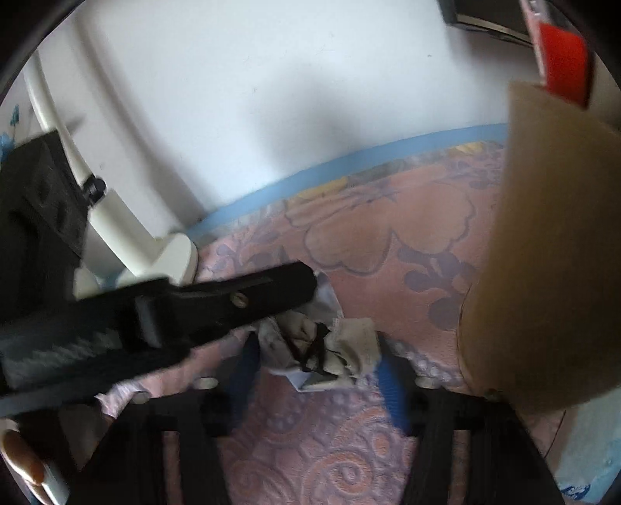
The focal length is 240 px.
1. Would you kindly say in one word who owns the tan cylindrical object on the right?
Unknown
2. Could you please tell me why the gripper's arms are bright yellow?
The gripper's arms are actually black, not bright yellow.
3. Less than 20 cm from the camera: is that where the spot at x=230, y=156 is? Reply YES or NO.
NO
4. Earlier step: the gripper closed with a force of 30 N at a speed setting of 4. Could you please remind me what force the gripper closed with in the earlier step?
The gripper closed with a force of 30 N.
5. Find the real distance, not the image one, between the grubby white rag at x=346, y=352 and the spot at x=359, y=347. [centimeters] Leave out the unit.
0.7
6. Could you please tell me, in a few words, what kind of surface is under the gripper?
A pink patterned surface
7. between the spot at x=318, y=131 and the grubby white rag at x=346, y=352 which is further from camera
spot at x=318, y=131
